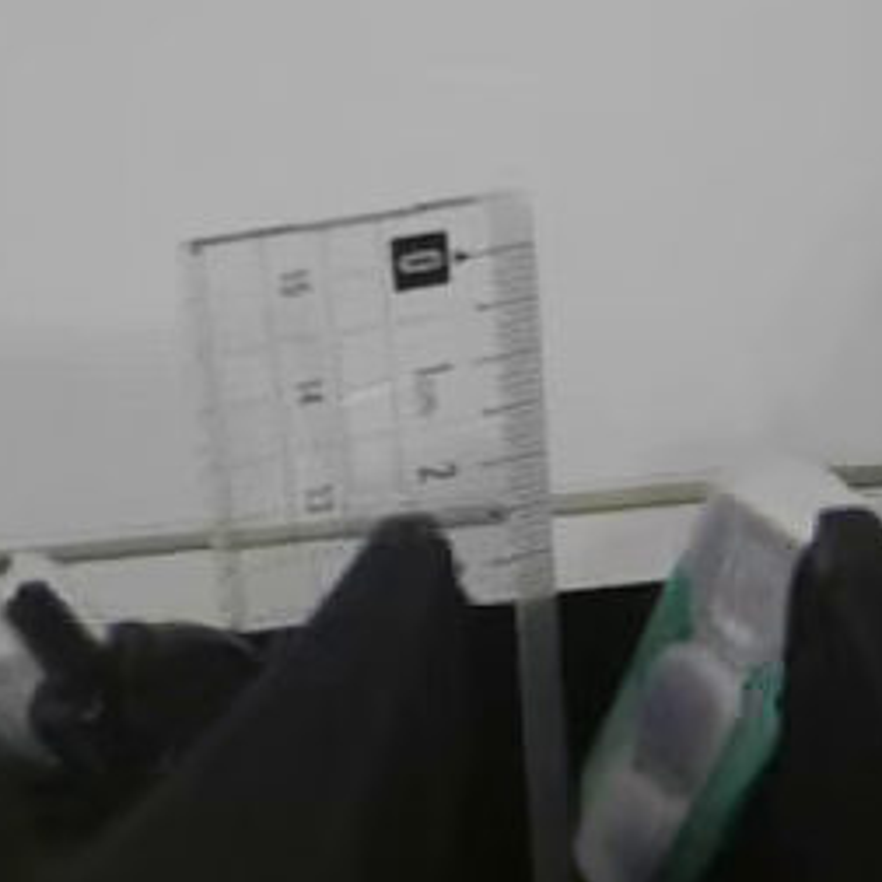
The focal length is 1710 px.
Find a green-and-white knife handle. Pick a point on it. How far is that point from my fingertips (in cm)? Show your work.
Where the fingertips would meet: pixel (613, 563), depth ≈ 12.1 cm
Green-and-white knife handle: pixel (677, 722), depth ≈ 15.3 cm
Forward = object depth - fingertip depth = 15.3 - 12.1 = 3.2 cm
Right of the fingertips ≈ 0.5 cm
Down from the fingertips ≈ 2.1 cm
Distance = √(forward² + right² + down²) = √(3.2² + 0.5² + 2.1²) = 3.9 cm
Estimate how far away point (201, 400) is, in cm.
14.0
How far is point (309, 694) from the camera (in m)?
0.09
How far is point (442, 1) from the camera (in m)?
0.35
